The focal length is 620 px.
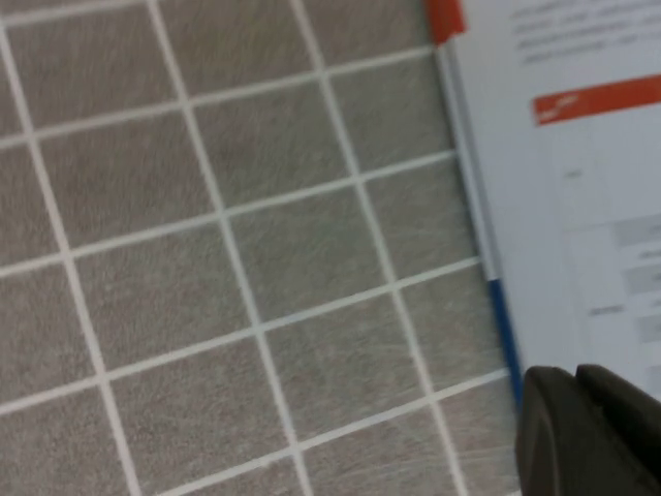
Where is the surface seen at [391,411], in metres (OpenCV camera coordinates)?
(0.024, 0.058, 0.231)

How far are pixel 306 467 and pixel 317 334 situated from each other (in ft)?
0.155

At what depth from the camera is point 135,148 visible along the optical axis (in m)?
0.232

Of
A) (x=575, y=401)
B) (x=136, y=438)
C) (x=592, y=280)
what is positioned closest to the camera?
(x=575, y=401)

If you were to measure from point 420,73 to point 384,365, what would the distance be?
12.1 centimetres

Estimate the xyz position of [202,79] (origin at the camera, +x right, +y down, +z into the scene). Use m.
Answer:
(-0.048, -0.069, 0.242)

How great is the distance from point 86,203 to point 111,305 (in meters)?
0.038

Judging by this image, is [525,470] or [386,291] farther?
[386,291]

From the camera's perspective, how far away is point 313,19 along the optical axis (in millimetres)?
255

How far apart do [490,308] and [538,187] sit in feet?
0.183

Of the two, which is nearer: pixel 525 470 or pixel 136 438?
pixel 525 470

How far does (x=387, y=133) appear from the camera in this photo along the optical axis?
0.252m

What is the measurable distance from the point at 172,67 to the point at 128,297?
0.090m

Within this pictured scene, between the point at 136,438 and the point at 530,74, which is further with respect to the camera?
the point at 530,74

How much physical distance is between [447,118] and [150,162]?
0.395 ft

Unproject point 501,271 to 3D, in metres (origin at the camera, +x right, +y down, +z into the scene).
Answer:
(0.070, 0.006, 0.249)

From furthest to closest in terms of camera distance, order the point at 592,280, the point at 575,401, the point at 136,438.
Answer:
the point at 592,280 → the point at 136,438 → the point at 575,401

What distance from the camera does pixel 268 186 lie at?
23.9cm

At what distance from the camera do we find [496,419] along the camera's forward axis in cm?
23.8

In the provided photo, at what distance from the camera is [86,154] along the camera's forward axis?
8.99 inches

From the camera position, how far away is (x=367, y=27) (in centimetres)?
25.9

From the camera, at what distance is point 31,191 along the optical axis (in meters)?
0.223

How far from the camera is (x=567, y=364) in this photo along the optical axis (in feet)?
0.811
